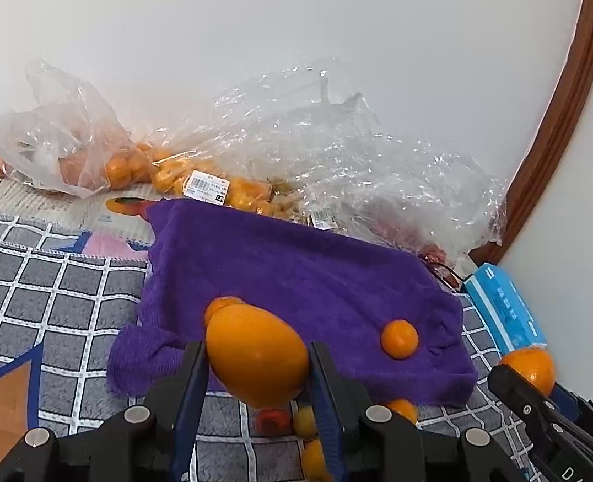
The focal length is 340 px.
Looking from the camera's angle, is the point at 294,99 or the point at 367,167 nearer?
the point at 294,99

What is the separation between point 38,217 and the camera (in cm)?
29.2

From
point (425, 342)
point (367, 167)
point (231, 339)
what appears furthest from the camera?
point (367, 167)

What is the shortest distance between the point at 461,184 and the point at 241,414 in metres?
0.357

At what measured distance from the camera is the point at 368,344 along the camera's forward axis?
338 mm

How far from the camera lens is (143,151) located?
16.69 inches

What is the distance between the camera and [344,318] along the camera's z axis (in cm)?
35.6

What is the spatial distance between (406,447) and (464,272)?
61.3cm

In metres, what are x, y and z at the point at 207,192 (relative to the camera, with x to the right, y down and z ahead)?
(-0.112, -0.063, 0.417)

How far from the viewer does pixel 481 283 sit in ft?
1.562

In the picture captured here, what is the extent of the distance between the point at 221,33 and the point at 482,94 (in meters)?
0.469

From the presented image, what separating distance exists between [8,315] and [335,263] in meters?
0.368

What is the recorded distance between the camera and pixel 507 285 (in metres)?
0.456

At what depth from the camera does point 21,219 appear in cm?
27.1

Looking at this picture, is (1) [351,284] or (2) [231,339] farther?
(1) [351,284]

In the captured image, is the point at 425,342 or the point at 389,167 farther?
the point at 389,167

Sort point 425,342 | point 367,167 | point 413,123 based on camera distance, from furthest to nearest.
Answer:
point 413,123
point 367,167
point 425,342

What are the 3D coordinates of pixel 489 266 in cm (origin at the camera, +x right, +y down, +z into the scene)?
(30.5, 3.5, 47.2)

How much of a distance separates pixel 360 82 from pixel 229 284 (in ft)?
1.220

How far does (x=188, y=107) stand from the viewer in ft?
1.485

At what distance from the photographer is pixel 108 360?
0.189 meters

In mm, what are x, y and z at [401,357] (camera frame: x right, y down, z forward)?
(112, 118, 327)

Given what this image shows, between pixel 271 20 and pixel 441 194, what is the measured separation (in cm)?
33.3
